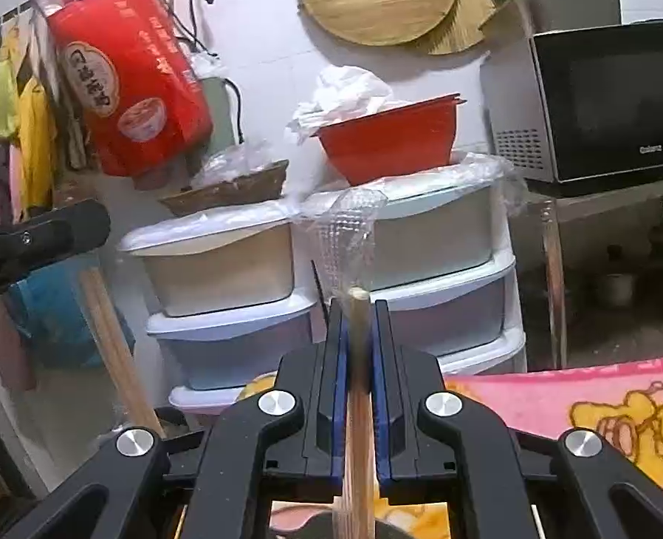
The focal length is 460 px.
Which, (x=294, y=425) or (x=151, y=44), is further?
(x=151, y=44)

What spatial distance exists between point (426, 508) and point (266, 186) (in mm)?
597

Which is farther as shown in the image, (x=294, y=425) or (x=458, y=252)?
(x=458, y=252)

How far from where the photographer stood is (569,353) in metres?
0.86

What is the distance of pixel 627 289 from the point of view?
91.3 cm

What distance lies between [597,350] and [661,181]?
38.0 cm

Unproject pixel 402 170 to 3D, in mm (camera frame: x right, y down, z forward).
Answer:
(123, -170, 764)

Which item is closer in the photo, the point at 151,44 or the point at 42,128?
the point at 151,44

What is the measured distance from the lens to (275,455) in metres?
0.07

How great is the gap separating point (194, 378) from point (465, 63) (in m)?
0.94

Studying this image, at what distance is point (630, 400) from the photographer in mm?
471

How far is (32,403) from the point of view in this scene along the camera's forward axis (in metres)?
1.21

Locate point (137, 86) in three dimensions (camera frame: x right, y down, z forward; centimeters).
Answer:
(-39.5, -35.0, 79.6)

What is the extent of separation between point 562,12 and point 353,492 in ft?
2.67

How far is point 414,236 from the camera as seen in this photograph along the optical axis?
0.73 meters

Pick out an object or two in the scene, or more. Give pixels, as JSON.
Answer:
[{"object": "clear wrapper", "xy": [355, 471]}]

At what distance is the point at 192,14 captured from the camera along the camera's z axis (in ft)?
3.15

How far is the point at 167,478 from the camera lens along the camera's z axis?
6.7cm
